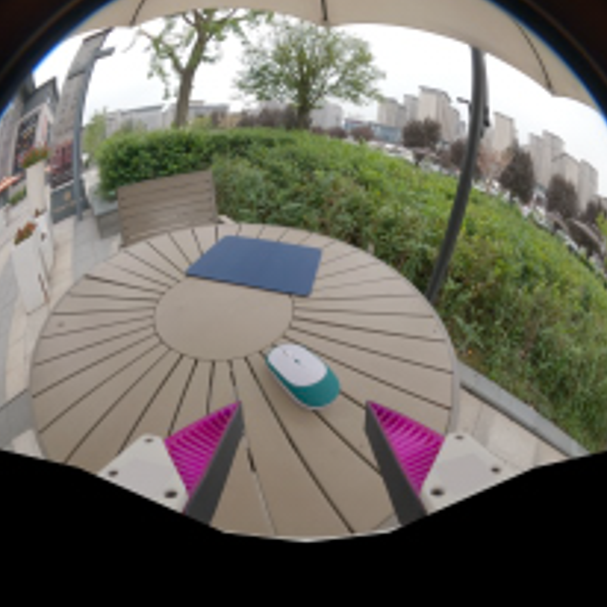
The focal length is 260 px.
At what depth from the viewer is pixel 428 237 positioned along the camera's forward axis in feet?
4.610

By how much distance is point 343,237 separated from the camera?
190.7 cm

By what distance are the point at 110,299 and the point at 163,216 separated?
28.84 inches

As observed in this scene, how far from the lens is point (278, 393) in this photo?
29.7cm

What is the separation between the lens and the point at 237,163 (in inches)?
98.22

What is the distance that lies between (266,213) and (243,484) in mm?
2441

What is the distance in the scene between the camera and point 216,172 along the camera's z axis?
2.568 m

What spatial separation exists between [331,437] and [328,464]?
0.033 meters

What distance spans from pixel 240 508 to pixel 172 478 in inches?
6.74

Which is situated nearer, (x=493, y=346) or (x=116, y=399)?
(x=116, y=399)

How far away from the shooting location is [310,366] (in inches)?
11.80

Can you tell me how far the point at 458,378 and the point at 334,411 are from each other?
0.207 m

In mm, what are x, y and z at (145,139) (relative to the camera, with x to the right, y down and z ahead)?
(-1939, -2017, 2198)

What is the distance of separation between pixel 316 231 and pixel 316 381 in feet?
6.165

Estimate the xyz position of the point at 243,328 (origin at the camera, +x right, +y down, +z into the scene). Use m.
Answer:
(-0.091, 0.037, 0.380)

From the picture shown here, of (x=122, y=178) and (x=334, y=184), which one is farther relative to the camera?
(x=122, y=178)

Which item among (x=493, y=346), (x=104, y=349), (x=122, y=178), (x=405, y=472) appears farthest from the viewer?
(x=122, y=178)

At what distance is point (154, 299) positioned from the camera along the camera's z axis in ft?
1.336

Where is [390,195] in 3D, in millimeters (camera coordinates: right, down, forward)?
(639, -798, 1716)

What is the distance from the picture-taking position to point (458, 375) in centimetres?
33.7

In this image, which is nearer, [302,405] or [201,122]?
[302,405]

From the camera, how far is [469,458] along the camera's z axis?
0.232ft

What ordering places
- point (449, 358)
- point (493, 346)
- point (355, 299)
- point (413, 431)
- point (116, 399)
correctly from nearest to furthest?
point (413, 431) → point (116, 399) → point (449, 358) → point (355, 299) → point (493, 346)
